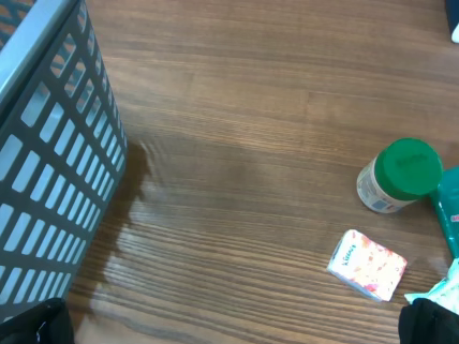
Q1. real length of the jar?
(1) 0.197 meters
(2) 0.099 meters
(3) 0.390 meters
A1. 2

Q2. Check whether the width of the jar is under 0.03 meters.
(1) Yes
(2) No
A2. 2

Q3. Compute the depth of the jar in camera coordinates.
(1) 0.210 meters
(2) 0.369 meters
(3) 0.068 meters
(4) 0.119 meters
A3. 2

